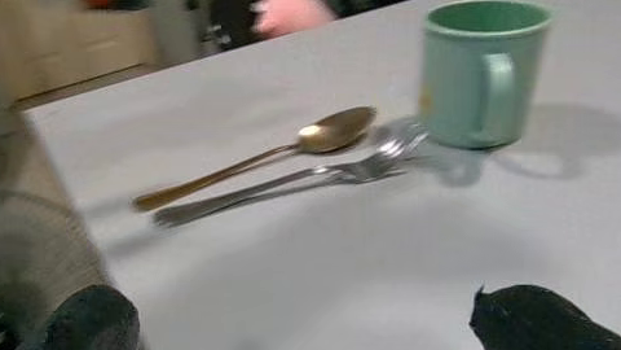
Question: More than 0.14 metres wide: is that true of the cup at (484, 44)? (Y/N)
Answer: N

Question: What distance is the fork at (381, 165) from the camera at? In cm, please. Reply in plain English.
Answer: The depth of the fork at (381, 165) is 36.9 centimetres.

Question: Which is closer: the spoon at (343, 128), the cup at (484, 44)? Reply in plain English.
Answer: Between the spoon at (343, 128) and the cup at (484, 44), the one more in the foreground is the cup.

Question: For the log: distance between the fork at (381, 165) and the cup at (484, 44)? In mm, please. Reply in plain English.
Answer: The 3D distance between the fork at (381, 165) and the cup at (484, 44) comes to 97 millimetres.

